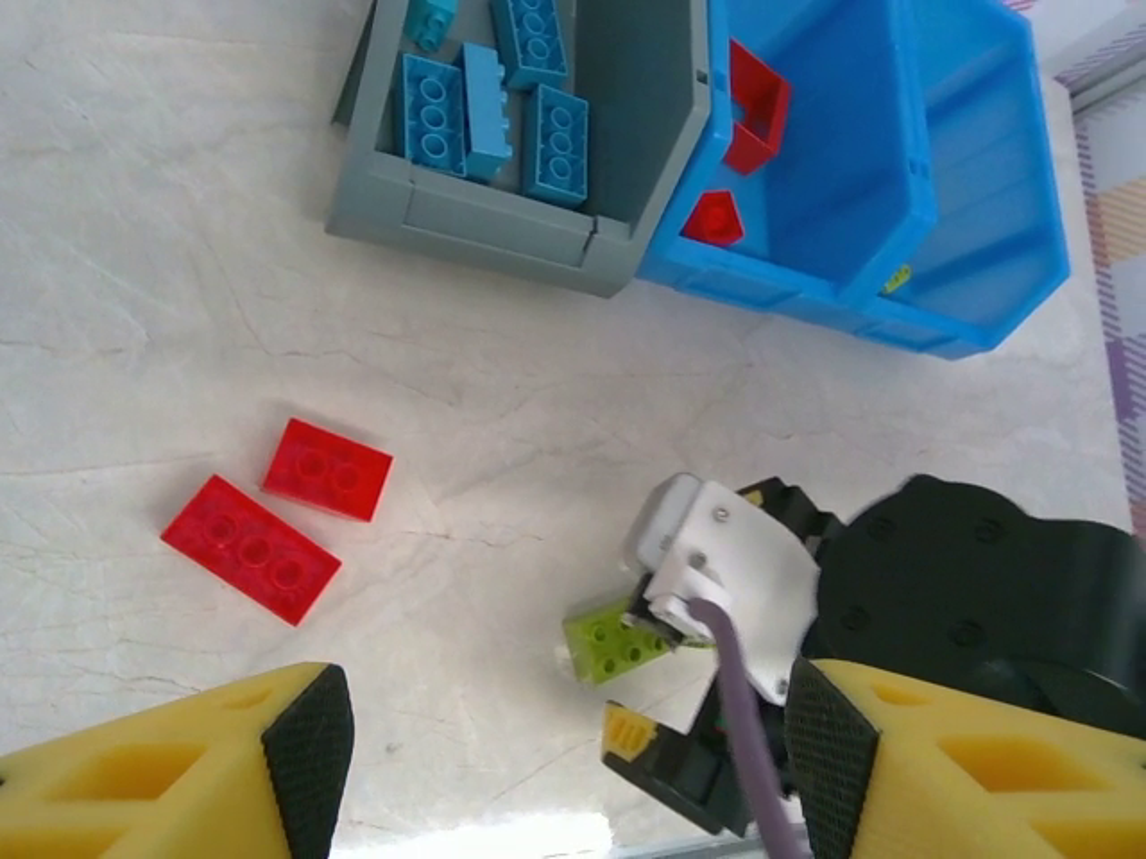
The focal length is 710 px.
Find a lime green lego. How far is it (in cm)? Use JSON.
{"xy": [606, 648], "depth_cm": 35.3}
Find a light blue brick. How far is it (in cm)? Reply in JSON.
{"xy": [432, 102], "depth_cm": 35.5}
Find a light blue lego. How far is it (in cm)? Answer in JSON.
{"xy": [555, 138], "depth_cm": 39.4}
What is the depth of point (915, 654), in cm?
16.3
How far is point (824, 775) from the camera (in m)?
0.081
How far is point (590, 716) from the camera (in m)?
0.363
